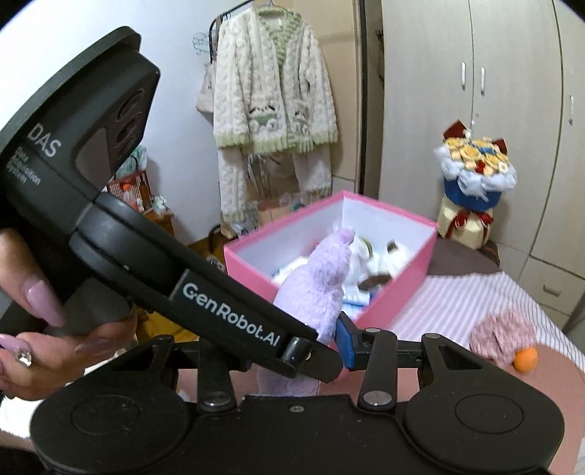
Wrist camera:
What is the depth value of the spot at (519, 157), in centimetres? Depth: 66.4 centimetres.
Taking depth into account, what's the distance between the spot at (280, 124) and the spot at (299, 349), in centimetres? I'd say 107.1 centimetres.
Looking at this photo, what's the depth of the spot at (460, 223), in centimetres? Around 74.3 centimetres.
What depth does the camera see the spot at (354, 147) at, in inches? It's 47.5 inches away.
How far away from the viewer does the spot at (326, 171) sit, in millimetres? 1322 millimetres from the camera.
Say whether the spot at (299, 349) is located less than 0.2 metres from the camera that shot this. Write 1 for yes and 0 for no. 1
